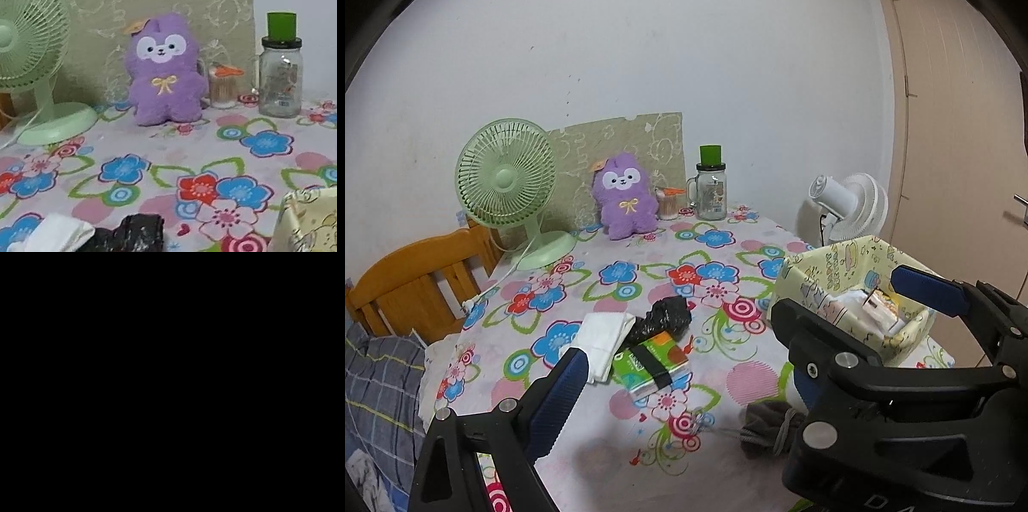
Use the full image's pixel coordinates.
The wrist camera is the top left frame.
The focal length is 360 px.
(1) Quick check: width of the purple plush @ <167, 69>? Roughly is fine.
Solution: 129 mm
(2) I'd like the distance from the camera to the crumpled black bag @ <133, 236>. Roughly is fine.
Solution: 311 mm
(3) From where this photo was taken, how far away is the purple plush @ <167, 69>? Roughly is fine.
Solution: 606 mm
